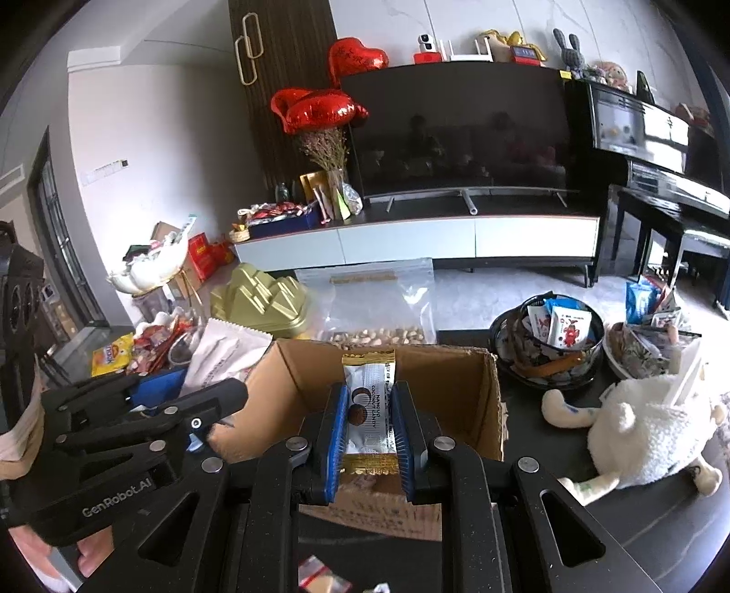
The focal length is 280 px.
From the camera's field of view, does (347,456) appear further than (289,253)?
No

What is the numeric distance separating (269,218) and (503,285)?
125.2cm

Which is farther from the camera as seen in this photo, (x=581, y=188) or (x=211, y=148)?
(x=211, y=148)

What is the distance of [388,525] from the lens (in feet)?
0.637

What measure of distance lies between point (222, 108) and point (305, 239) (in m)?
2.555

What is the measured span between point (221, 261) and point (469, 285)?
2.214 metres

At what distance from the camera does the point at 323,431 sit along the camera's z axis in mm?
83

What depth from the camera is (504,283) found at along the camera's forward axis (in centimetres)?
132.0

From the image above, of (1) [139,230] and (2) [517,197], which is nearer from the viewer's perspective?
(2) [517,197]

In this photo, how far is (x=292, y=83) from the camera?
3.804 feet

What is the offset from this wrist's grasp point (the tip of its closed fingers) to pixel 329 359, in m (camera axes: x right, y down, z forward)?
(-0.045, 0.012, 0.171)

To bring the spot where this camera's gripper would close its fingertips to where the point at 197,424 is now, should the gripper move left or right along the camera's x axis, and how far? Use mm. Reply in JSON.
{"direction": "left", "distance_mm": 80}

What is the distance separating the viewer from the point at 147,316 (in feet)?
5.286

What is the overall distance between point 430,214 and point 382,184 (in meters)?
0.371

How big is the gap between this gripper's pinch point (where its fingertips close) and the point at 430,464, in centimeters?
5.9

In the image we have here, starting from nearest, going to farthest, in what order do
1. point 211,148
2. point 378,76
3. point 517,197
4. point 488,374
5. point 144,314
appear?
point 488,374 < point 378,76 < point 517,197 < point 144,314 < point 211,148

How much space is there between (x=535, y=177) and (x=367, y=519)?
1612mm

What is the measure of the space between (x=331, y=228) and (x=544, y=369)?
115.5 cm

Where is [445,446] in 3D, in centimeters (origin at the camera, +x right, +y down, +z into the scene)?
(2.3, 4.0, 7.5)

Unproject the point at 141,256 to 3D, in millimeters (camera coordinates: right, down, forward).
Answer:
(-406, -103, 371)

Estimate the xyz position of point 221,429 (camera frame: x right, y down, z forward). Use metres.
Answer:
(-0.133, 0.104, 0.213)

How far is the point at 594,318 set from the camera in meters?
0.332

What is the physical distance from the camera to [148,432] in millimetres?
78

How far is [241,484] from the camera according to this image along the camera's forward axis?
0.062 metres

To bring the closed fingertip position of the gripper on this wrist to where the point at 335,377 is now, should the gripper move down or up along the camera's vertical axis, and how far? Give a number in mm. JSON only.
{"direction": "down", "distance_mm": 36}

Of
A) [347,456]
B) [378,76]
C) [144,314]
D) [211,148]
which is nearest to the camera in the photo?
[347,456]

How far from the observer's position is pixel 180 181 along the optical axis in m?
1.965
